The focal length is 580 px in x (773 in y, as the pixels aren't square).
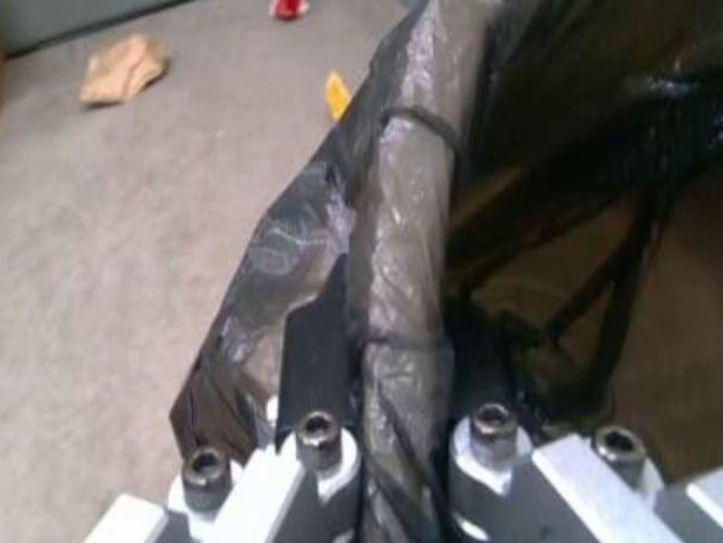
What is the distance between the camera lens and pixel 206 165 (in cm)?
100.7

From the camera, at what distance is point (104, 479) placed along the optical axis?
1.947ft

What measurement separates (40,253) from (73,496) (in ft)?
1.360

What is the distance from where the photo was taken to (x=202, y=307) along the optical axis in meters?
0.766

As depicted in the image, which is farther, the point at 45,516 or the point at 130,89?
the point at 130,89

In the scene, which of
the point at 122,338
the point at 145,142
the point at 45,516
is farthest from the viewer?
the point at 145,142

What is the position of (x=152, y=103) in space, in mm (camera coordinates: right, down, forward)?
(-435, -261, 1182)

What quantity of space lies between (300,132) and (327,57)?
25.2 cm

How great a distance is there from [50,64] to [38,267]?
0.704 meters

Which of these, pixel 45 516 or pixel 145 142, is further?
pixel 145 142

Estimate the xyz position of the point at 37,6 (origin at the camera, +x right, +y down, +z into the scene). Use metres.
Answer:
(-0.831, -0.509, 1.428)

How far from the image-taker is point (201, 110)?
45.02 inches

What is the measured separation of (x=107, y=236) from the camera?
89.8cm

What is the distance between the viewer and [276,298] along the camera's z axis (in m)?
0.165

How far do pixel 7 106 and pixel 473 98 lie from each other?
4.616 ft

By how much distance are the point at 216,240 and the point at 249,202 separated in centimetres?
8.1

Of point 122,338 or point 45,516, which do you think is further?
point 122,338

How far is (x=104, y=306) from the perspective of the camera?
78.9 centimetres

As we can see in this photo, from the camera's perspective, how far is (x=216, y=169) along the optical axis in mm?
992

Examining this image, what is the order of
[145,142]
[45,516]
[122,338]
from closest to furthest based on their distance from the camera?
1. [45,516]
2. [122,338]
3. [145,142]

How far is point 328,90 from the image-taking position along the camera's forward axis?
1035 millimetres

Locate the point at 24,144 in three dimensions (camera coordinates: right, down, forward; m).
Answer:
(-0.685, -0.193, 1.132)

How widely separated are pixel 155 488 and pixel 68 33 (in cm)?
124.0
